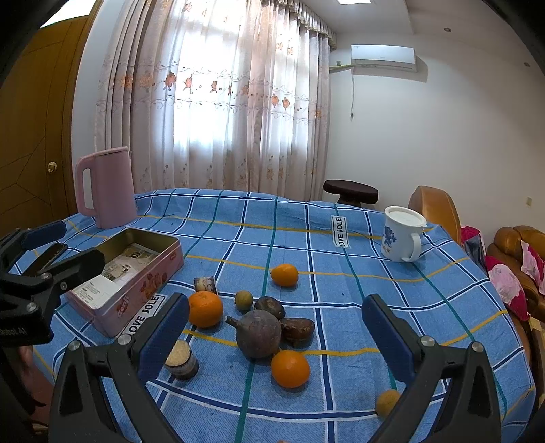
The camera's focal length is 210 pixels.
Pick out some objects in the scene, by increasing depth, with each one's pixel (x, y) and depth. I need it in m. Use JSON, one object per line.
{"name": "orange fruit", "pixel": [290, 368], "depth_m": 0.160}
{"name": "purple round root vegetable", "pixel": [258, 334], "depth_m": 0.181}
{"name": "orange fruit", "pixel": [206, 309], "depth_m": 0.219}
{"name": "small yellow-green fruit", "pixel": [244, 299], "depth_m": 0.256}
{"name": "orange fruit", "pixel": [284, 274], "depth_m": 0.305}
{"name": "pink rectangular tin box", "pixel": [139, 262], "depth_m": 0.327}
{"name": "white mug", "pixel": [401, 240], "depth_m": 0.367}
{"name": "pink plastic pitcher", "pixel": [112, 192], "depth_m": 0.427}
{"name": "brown leather sofa", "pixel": [435, 204], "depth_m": 1.054}
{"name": "dark brown stool", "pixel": [351, 193], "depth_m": 1.962}

